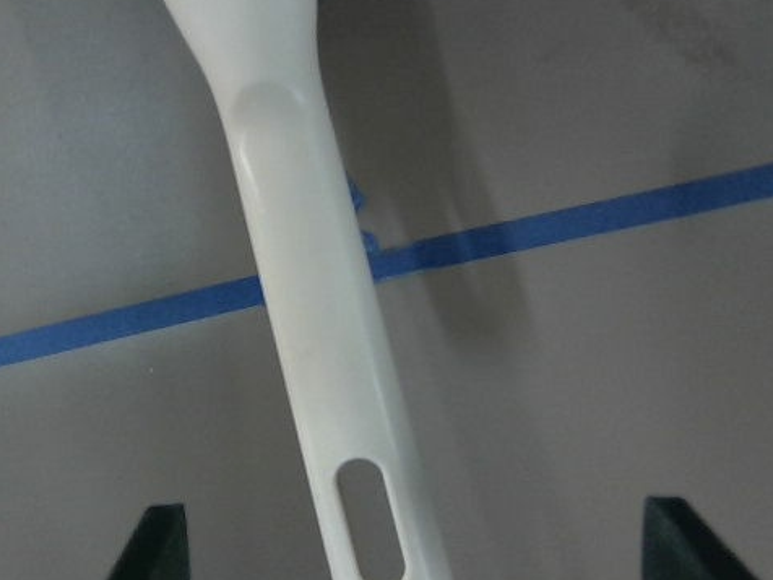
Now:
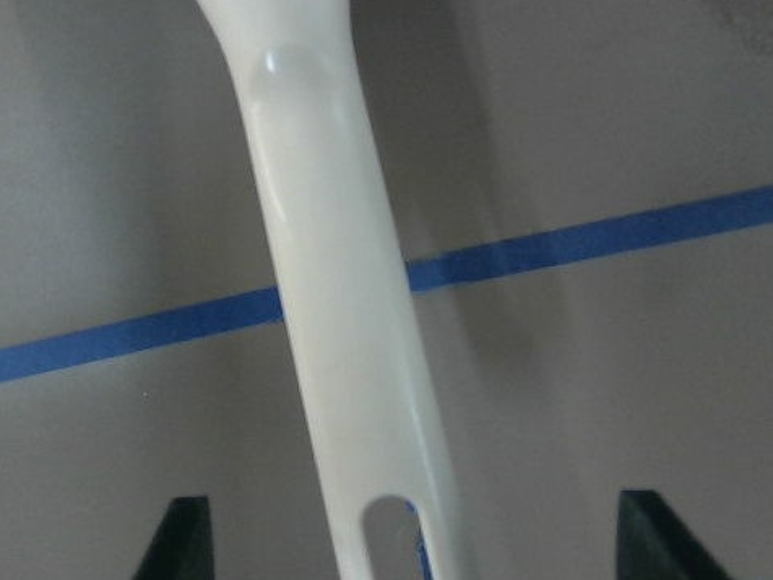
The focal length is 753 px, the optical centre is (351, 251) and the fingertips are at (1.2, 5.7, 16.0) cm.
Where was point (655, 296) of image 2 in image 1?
[604, 279]
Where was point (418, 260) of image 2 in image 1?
[392, 248]
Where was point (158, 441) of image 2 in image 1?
[165, 411]
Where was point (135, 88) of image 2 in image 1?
[133, 99]
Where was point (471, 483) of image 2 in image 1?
[446, 444]
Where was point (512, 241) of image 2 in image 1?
[475, 230]
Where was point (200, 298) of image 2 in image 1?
[198, 284]
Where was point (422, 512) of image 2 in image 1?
[386, 473]
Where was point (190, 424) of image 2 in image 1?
[194, 396]
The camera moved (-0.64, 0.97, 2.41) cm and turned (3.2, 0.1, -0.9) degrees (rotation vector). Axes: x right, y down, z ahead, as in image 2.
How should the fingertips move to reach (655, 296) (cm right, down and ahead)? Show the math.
In image 1: (604, 279)
Lens distortion: small
With the camera's turn undone = (604, 279) rotated by (-3.2, -0.1, 0.9) degrees = (603, 325)
Shift in x = 603 - 655 = -52 px
Pixels from centre = 603 - 351 = 252 px
Depth = (focal length * move right - pixels from centre * move ahead) / shift = (753 * (-0.64) - 252 * 2.41) / (-52) = (-481.92 - 607.32) / (-52) = -1089.24 / (-52) = 20.9 cm
Right of the camera = (x - centre x) * depth / focal length = (655 - 351) * 20.9 / 753 = 8.4 cm
Down from the camera = (y - centre y) * depth / focal length = (296 - 251) * 20.9 / 753 = 1.2 cm
From the fingertips = (right, down, depth) - fingertips = (8.4, 1.2, 20.9) - (1.2, 5.7, 16.0) = (7.2, -4.5, 4.9) cm
Between the fingers? no
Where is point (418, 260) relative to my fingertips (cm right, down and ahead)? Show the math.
In image 1: (392, 248)
Lens distortion: small
With the camera's turn undone = (392, 248) rotated by (-3.2, -0.1, 0.9) degrees = (390, 291)
Shift in y = 291 - 260 = 31 px
Pixels from centre = 291 - 251 = 40 px
Depth = (focal length * move down - pixels from centre * move ahead) / shift = (753 * 0.97 - 40 * 2.41) / 31 = (730.41 - 96.4) / 31 = 634.01 / 31 = 20.5 cm
Right of the camera = (x - centre x) * depth / focal length = (418 - 351) * 20.5 / 753 = 1.8 cm
Down from the camera = (y - centre y) * depth / focal length = (260 - 251) * 20.5 / 753 = 0.2 cm
From the fingertips = (right, down, depth) - fingertips = (1.8, 0.2, 20.5) - (1.2, 5.7, 16.0) = (0.6, -5.5, 4.5) cm
Between the fingers? no
